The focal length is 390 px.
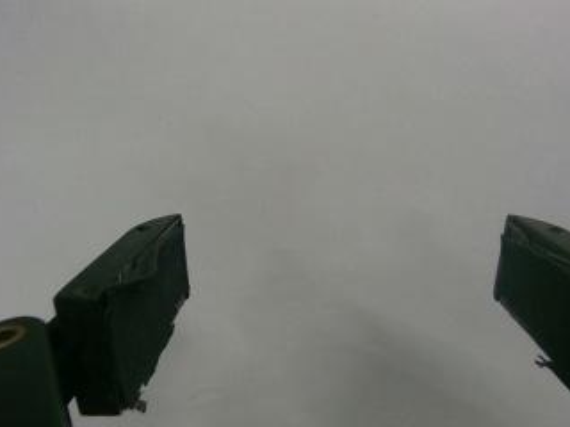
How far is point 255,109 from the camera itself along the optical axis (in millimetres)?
171

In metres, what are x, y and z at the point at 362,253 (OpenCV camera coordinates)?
(0.028, 0.015, 0.140)

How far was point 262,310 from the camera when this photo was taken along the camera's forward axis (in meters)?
0.127

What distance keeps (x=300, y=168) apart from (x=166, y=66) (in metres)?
0.081

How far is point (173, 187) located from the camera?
14.7 cm

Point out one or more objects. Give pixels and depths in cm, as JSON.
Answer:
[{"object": "grey table mat", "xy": [305, 114], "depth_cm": 17.3}]

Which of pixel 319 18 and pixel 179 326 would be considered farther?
pixel 319 18

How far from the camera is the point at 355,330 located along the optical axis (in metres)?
0.126

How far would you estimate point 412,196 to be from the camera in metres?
0.155

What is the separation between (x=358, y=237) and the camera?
0.143 metres

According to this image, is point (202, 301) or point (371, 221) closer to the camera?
point (202, 301)

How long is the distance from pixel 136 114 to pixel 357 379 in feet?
0.435

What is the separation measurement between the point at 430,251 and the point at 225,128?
9.6cm

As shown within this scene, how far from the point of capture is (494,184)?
0.535ft

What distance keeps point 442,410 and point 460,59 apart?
17.8 cm

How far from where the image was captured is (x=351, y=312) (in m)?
0.129

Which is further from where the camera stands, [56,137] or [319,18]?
[319,18]

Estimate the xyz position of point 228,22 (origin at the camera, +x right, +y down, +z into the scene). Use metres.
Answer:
(-0.029, -0.099, 0.201)
